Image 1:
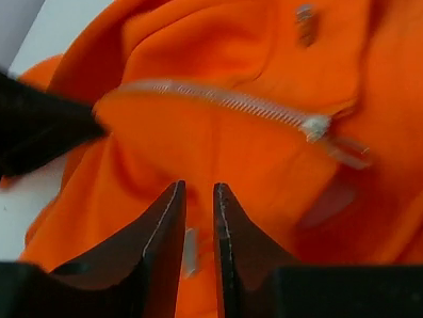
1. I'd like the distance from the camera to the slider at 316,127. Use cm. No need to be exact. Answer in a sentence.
The slider at 316,127 appears at a camera distance of 20 cm.
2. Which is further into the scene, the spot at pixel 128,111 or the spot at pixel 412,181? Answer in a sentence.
Depth comparison of the spot at pixel 128,111 and the spot at pixel 412,181: the farther is the spot at pixel 128,111.
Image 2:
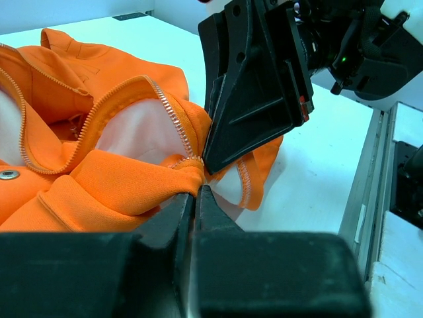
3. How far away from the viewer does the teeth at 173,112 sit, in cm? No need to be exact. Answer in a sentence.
The depth at the teeth at 173,112 is 16 cm.
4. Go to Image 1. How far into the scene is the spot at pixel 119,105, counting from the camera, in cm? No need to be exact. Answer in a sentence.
The estimated depth of the spot at pixel 119,105 from the camera is 28 cm.
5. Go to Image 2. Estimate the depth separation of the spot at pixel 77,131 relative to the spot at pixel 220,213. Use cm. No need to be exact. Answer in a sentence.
Taking the spot at pixel 220,213 as the reference, the spot at pixel 77,131 is farther away by 22 cm.
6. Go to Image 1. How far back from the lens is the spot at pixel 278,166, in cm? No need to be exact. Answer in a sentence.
The spot at pixel 278,166 has a depth from the camera of 21 cm.
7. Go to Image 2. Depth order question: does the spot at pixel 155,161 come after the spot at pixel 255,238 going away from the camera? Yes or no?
Yes.
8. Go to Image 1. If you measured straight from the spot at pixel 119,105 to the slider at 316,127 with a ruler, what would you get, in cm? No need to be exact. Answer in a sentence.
The spot at pixel 119,105 and the slider at 316,127 sit about 14 cm from each other.
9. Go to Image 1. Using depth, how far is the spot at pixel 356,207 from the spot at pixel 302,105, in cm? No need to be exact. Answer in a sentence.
The distance separating the spot at pixel 356,207 and the spot at pixel 302,105 is roughly 6 cm.
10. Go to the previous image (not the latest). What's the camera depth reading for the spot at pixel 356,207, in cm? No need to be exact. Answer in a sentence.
The depth of the spot at pixel 356,207 is 21 cm.
